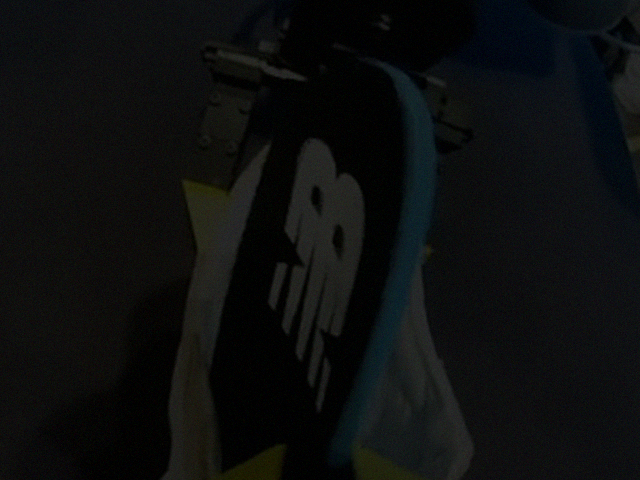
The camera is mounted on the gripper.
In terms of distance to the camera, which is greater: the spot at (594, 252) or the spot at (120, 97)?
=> The spot at (594, 252), by depth.
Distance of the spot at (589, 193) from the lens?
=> The spot at (589, 193) sits about 335 mm away.
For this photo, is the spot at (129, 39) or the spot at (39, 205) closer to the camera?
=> The nearer one is the spot at (39, 205).
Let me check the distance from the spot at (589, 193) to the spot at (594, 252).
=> That's roughly 55 mm.
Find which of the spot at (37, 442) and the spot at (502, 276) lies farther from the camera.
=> It's the spot at (502, 276).
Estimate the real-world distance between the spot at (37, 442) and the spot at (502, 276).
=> Around 295 mm, point to point.
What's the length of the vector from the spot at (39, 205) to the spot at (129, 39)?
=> Looks like 128 mm.
